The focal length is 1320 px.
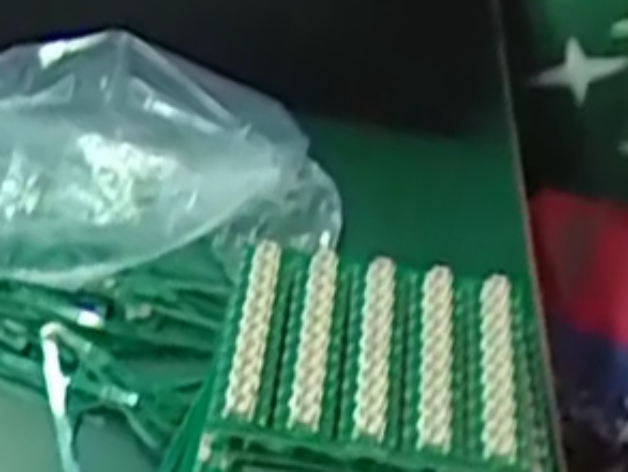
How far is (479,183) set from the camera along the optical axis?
2.028 feet

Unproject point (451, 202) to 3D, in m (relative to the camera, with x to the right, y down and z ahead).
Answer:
(0.065, -0.016, 0.635)

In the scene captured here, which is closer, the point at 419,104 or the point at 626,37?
the point at 419,104

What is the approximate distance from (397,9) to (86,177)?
0.669 feet

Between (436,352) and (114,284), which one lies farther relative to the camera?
(114,284)

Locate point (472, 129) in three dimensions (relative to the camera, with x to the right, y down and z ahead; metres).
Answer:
(0.087, -0.058, 0.741)

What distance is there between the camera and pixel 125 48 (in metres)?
0.474

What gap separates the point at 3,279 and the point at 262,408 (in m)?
0.129

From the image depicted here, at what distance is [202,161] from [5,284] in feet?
0.274

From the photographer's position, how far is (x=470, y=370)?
1.290ft

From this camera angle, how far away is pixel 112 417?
419 mm

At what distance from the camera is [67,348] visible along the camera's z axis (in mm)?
437

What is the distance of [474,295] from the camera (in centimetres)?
41.8

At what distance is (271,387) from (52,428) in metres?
0.082

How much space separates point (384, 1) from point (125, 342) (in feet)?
0.839

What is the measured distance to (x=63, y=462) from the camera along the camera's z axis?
400 mm

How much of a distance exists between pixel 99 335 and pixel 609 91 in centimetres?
91.9

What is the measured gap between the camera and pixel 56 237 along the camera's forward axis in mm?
464

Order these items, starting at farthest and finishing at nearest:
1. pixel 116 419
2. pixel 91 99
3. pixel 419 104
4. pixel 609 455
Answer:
pixel 609 455
pixel 419 104
pixel 91 99
pixel 116 419

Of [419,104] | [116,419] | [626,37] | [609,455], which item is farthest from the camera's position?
[626,37]

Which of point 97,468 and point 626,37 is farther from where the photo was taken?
point 626,37

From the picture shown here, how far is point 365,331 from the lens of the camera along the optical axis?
399 mm

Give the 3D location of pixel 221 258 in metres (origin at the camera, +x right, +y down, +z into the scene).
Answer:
(-0.033, 0.008, 0.477)
